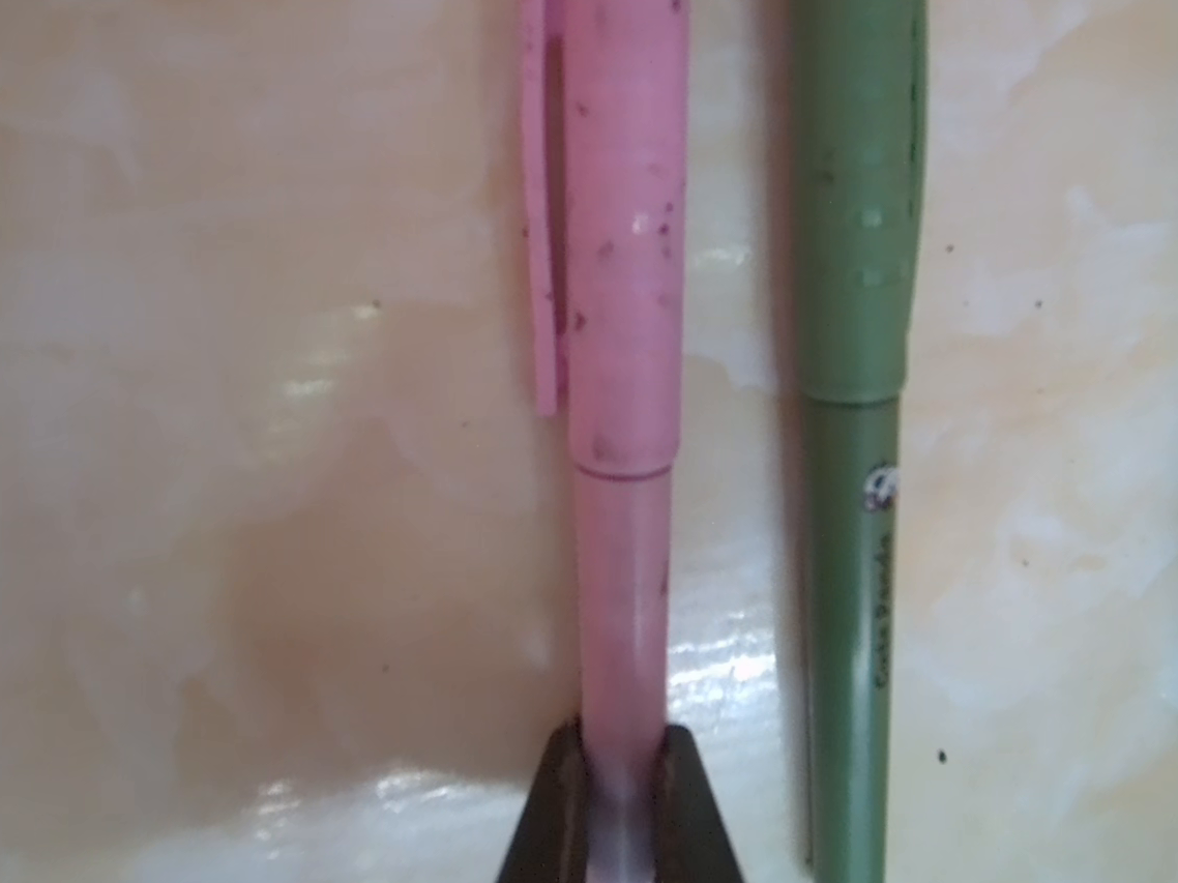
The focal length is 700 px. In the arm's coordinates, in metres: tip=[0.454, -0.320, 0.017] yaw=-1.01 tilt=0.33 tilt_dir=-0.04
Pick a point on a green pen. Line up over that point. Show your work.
Green pen: pixel (857, 399)
Going straight down, the gripper lands at: (603, 737)
Error right in the picture ~ 0.028 m
Error up in the picture ~ 0.048 m
Picture right, in the arm's axes = (cos(yaw), sin(yaw)) = (cos(-1.01), sin(-1.01)) = (0.532, -0.847)
Picture up, in the arm's axes = (-sin(yaw), cos(yaw)) = (0.847, 0.532)
Move = error right * picture right + error up * picture up = 0.028 * (0.532, -0.847) + 0.048 * (0.847, 0.532) = (0.056, 0.002) m
New position = tip + move = (0.454, -0.320) + (0.056, 0.002) = (0.510, -0.318) m
Length of the move = sqrt(0.056**2 + 0.002**2) = 0.056 m
Lined up already (within 0.02 m)? 0.056 >= 0.02, so no
